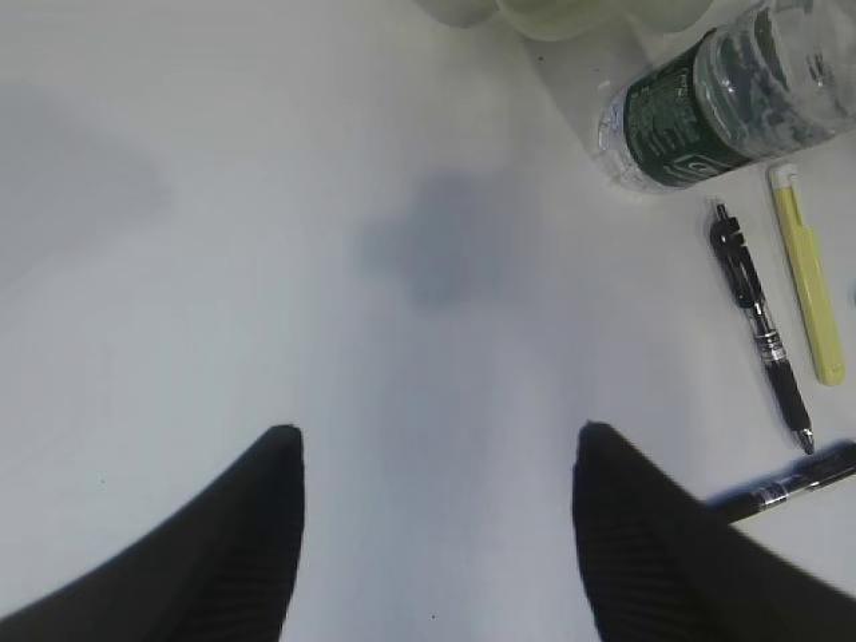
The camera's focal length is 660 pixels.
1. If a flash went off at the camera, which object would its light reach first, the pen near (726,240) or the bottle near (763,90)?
the bottle
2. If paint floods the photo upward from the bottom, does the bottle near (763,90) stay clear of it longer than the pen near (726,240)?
yes
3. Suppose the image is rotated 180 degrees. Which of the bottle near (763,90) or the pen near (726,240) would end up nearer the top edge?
the pen
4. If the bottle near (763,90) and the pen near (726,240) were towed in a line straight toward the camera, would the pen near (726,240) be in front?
no
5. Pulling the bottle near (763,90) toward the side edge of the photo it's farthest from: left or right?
left
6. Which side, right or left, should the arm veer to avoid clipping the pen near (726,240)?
left
